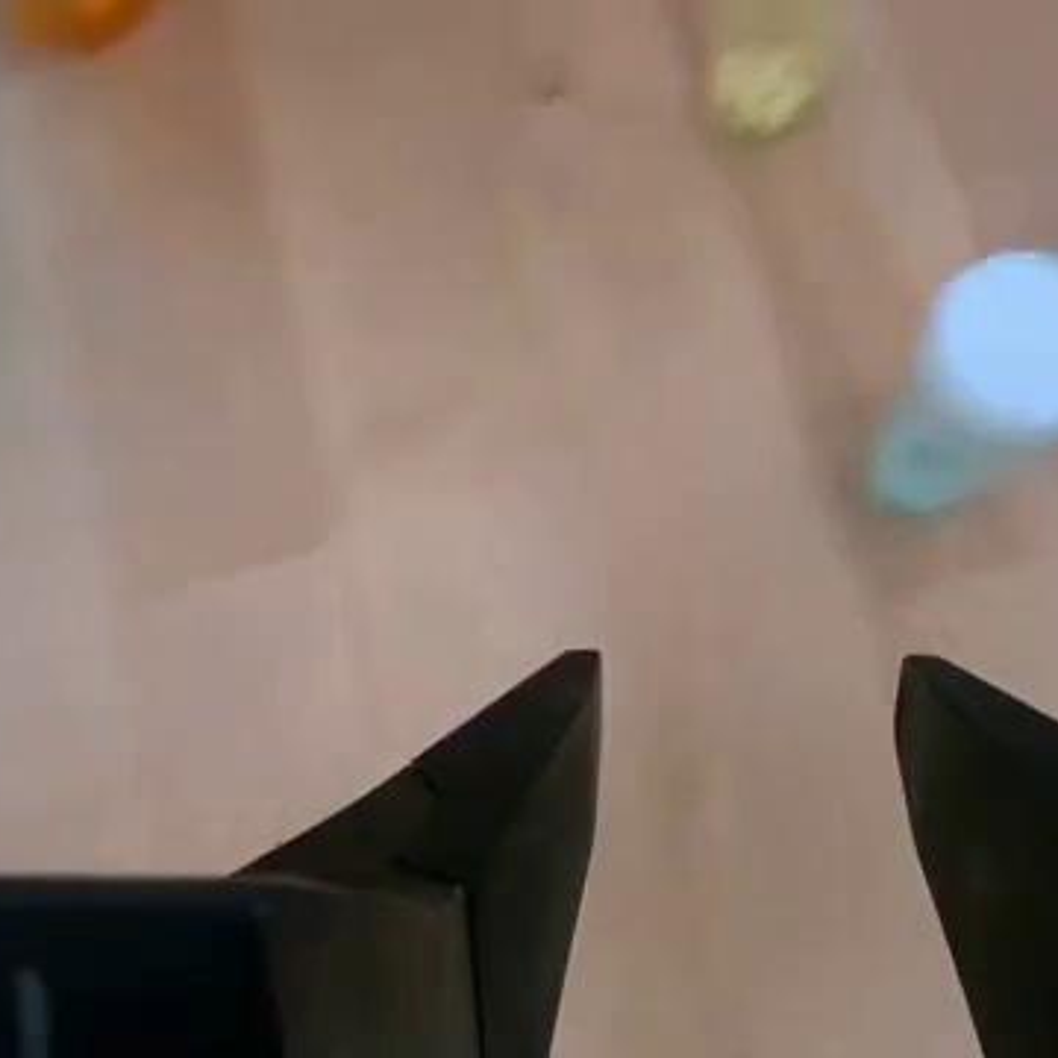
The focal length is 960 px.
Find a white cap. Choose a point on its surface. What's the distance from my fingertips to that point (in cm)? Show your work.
Where the fingertips would meet: at (754, 707), depth ≈ 11.0 cm
White cap: at (1027, 333), depth ≈ 13.2 cm
Forward = object depth - fingertip depth = 13.2 - 11.0 = 2.2 cm
Right of the fingertips ≈ 4.0 cm
Down from the fingertips ≈ -4.8 cm
Distance = sqrt(forward^2 + right^2 + down^2) = sqrt(2.2^2 + 4.0^2 + (-4.8)^2) = 6.6 cm
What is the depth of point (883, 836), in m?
0.178
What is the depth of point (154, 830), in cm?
17.9
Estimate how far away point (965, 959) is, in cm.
8.7
